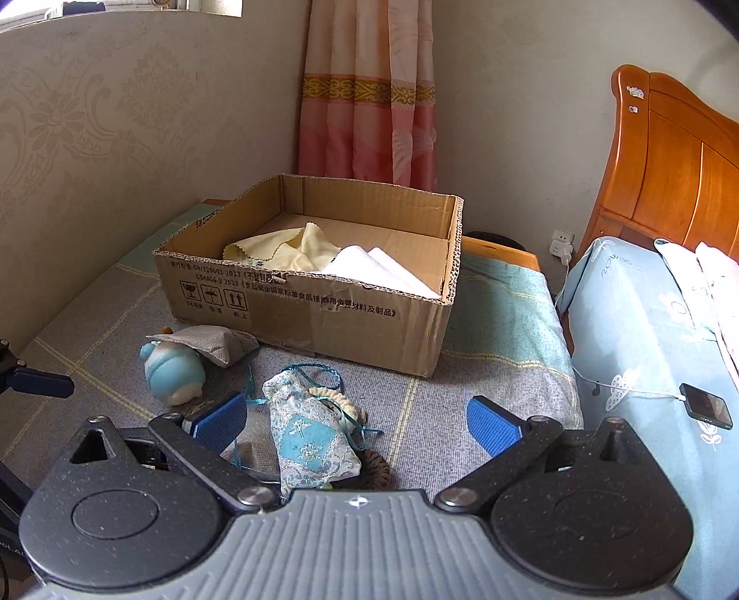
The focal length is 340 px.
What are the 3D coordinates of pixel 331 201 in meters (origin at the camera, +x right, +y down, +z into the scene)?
(-0.035, -0.159, 0.452)

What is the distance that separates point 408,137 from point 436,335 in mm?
742

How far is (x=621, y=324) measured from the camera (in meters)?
0.643

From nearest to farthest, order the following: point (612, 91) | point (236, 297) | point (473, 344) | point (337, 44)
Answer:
point (236, 297) < point (473, 344) < point (337, 44) < point (612, 91)

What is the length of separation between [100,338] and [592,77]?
4.627ft

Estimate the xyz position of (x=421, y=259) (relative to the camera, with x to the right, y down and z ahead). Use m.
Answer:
(0.075, -0.068, 0.396)

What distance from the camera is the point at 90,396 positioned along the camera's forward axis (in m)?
0.229

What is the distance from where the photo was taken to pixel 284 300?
0.252 meters

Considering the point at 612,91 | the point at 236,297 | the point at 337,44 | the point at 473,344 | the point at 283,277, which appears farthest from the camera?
the point at 612,91

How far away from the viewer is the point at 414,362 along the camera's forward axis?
25.7 centimetres

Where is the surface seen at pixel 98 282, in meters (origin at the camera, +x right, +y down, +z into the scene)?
(-0.338, -0.045, 0.354)

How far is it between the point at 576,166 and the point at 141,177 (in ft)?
4.121

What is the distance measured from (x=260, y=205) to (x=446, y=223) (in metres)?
0.244

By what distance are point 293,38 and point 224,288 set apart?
2.426ft

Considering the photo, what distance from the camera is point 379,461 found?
0.202 meters

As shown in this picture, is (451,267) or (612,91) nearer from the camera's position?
(451,267)

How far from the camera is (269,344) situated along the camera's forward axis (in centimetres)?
28.9

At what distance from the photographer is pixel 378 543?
4.6 cm

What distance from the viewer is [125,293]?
0.340 metres

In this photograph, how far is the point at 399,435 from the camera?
0.233 m

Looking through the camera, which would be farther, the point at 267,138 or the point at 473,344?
the point at 267,138

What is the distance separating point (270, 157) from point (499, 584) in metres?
0.849

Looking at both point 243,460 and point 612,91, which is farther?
point 612,91
